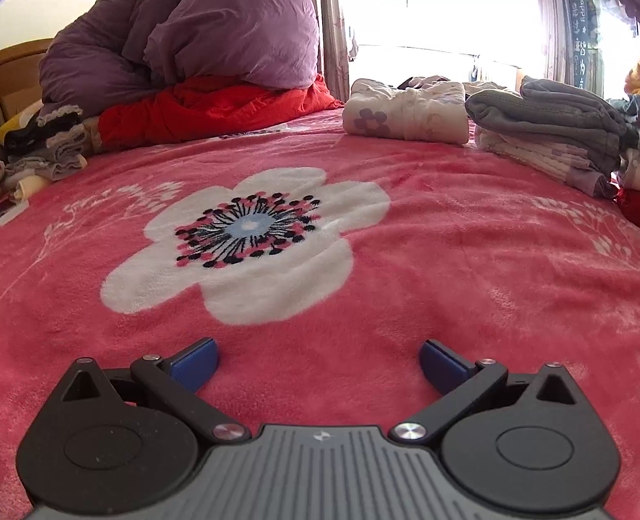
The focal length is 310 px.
Is the camera closer to the red quilt at (215, 109) than to the pink blanket at (448, 279)? (yes/no)
no

Is the camera closer to the surface at (458, 37) than to the purple duvet at (190, 42)? (yes/no)
no

Is the camera closer to the surface at (287, 313) than to the surface at (211, 364)? (yes/no)
no

Is the camera closer to the surface at (67, 362) than to the surface at (190, 71)? (yes/no)
yes

Is the camera closer to the surface at (264, 50) than to the surface at (190, 371)? (yes/no)
no

Not the pixel distance, the real one: how far is the purple duvet at (190, 42) from the pink blanket at (448, 279)?
68.3cm

